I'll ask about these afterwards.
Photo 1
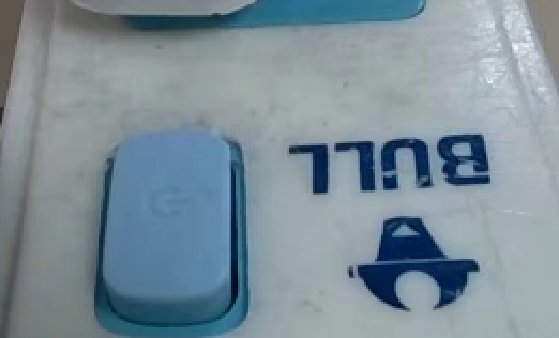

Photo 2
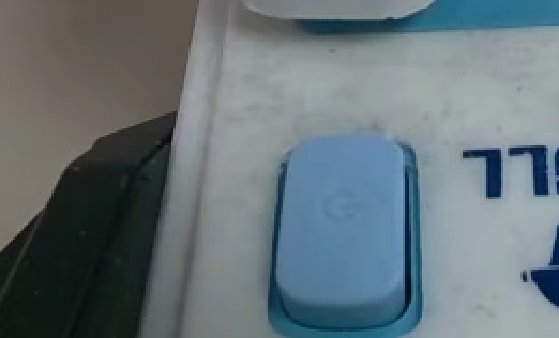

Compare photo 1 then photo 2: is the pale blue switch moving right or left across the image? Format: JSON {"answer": "right"}
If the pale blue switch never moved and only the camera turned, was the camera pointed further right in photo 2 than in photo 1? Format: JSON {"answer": "no"}
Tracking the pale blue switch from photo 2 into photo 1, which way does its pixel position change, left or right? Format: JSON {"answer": "left"}
